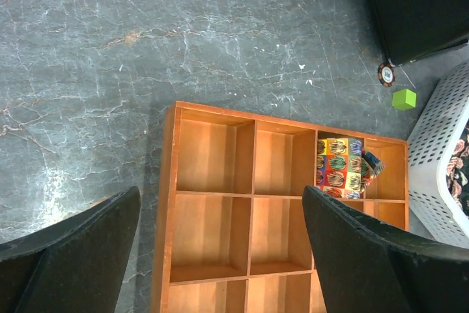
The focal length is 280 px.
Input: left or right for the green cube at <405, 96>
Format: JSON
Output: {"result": "right"}
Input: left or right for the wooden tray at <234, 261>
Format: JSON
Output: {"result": "right"}
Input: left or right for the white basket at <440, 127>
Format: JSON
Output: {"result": "right"}
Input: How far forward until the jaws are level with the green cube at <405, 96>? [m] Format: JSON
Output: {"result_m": 0.283}
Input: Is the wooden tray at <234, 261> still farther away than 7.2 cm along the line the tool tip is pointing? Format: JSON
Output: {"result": false}
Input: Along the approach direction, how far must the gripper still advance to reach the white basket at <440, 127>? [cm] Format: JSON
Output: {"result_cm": 21.1}
